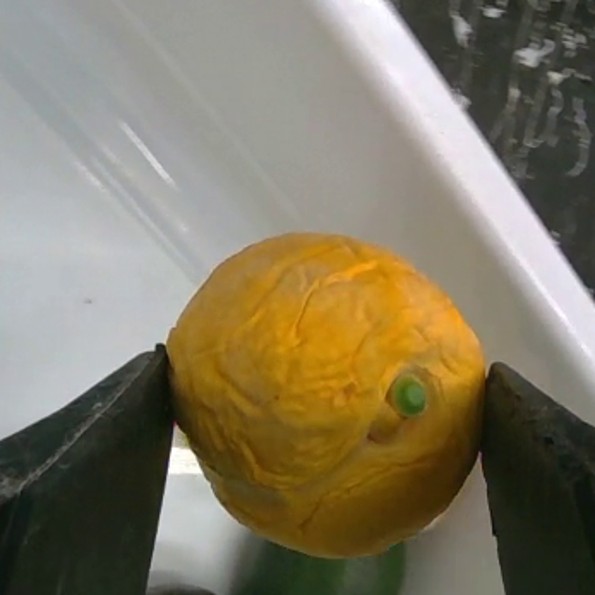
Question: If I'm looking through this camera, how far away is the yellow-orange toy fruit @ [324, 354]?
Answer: 4.6 inches

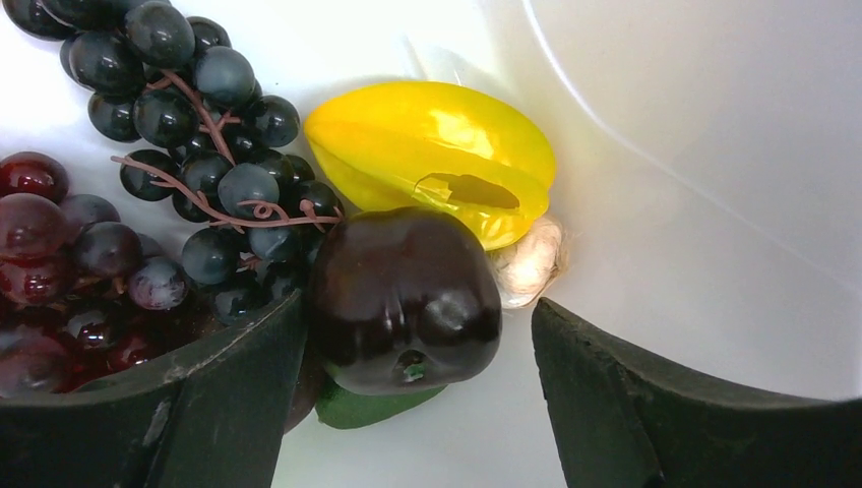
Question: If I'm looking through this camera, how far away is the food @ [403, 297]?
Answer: 4.8 inches

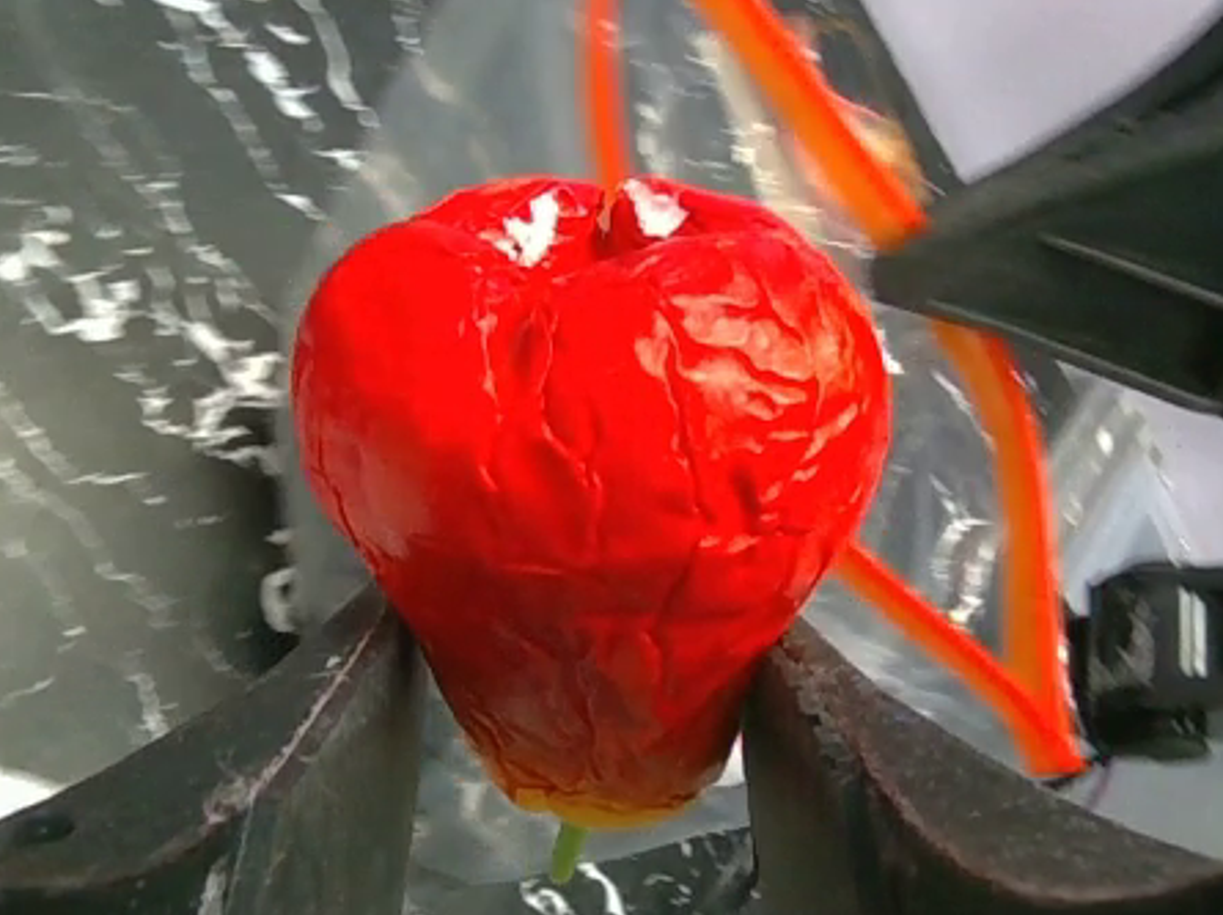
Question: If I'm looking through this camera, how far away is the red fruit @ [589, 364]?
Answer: 3.8 inches

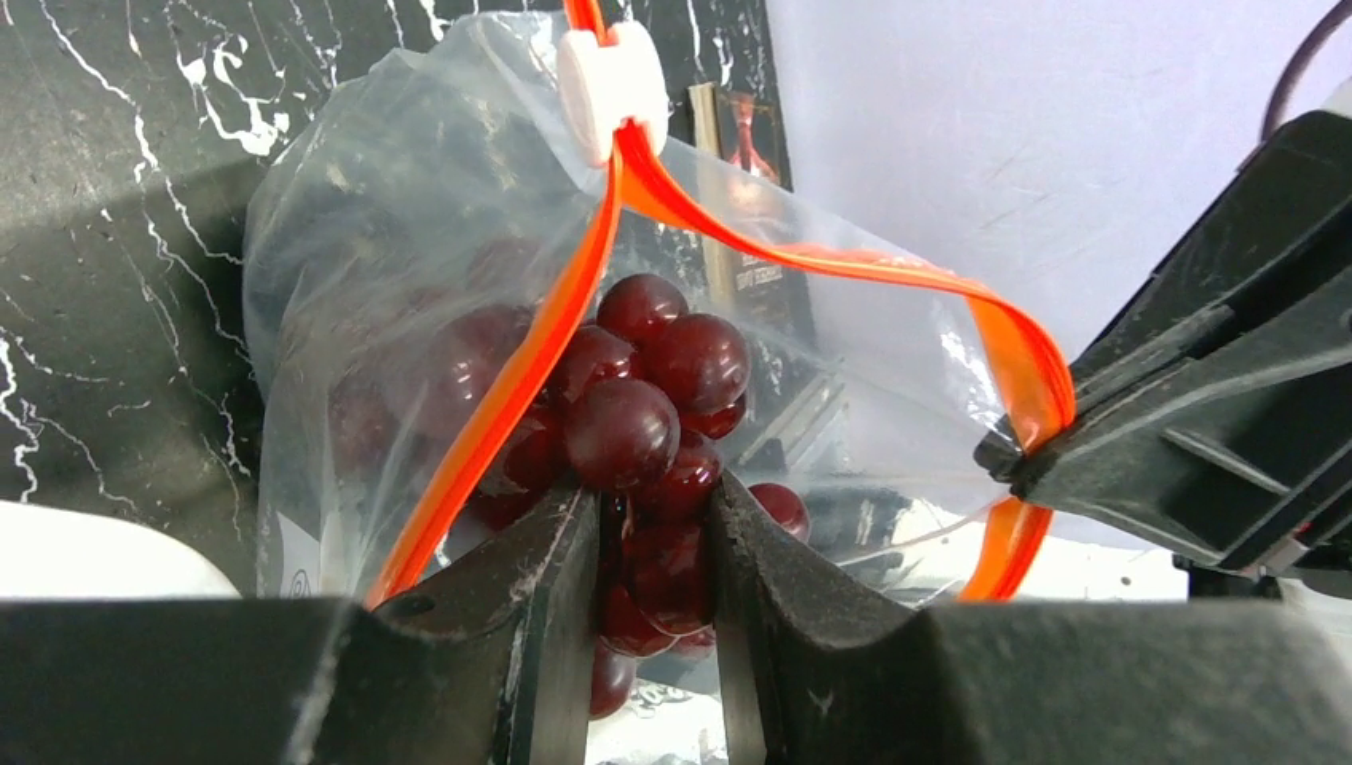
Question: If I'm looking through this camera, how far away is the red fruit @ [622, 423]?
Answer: 4.6 inches

